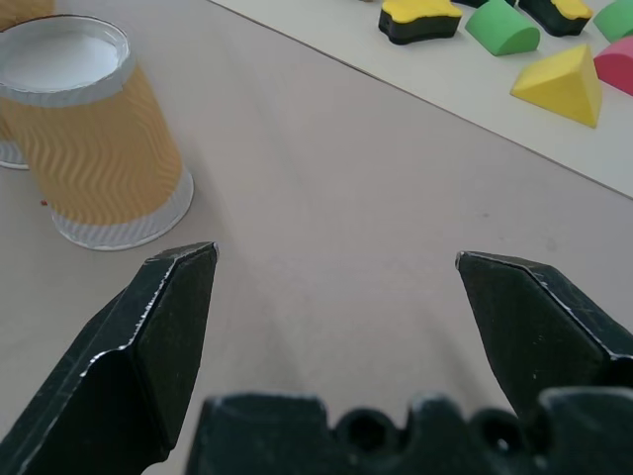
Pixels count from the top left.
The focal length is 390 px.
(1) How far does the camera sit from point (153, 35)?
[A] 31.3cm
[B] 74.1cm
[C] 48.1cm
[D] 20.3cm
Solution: A
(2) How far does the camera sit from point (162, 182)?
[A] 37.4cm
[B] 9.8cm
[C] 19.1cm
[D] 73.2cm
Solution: C
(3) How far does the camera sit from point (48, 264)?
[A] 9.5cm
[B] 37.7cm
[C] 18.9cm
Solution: C
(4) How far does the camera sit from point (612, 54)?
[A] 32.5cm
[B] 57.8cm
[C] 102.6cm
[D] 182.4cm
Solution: A
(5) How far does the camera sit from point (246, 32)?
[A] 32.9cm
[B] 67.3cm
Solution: A
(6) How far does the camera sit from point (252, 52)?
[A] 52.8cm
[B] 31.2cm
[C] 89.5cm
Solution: B
